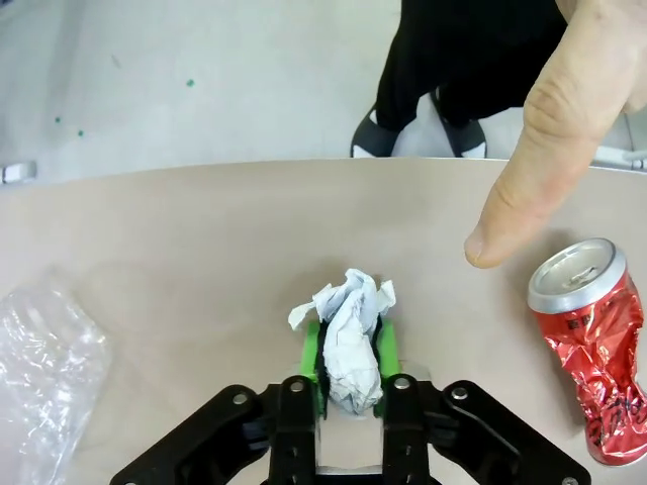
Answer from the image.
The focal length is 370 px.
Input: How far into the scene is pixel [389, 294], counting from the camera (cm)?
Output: Around 14.3 cm.
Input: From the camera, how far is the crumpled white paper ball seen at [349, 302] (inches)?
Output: Around 5.5 in.
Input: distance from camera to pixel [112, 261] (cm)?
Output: Around 15.9 cm.
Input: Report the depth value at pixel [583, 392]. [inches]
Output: Around 5.3 in.
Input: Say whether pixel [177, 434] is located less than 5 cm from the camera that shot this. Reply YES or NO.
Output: NO.
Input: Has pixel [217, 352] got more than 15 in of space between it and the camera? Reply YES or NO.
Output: NO.
